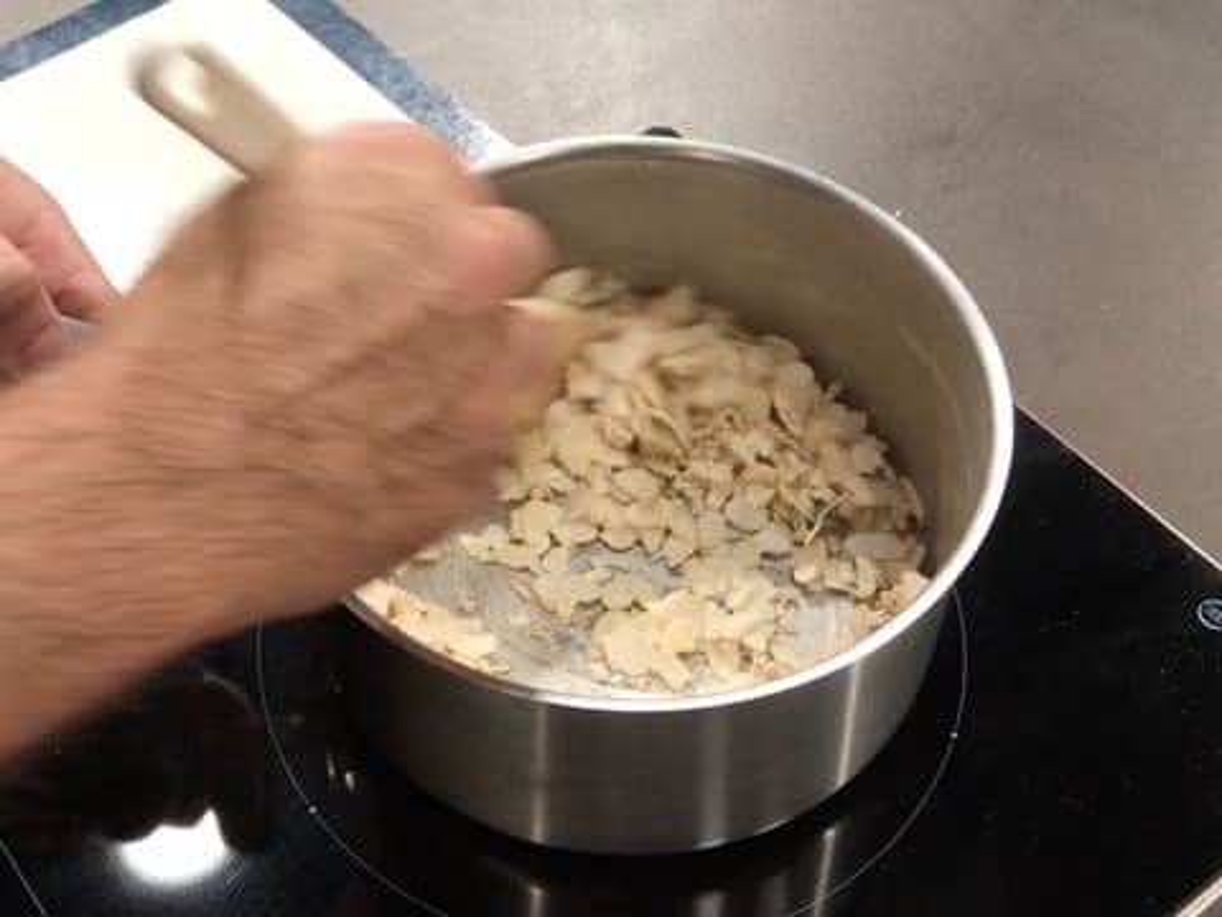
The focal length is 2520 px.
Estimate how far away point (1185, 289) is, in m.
0.91
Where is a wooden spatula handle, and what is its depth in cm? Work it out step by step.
Location: (215, 105)
Edges: (143, 57), (283, 151)
Apparent size = √((283 − 143)² + (151 − 57)²) = 169 px
Physical size ≈ 4.5 cm
Depth = focal length × physical size / apparent size = 2520 × 4.5 / 169 = 67.1 cm
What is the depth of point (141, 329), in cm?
61.0
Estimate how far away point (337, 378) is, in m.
0.61
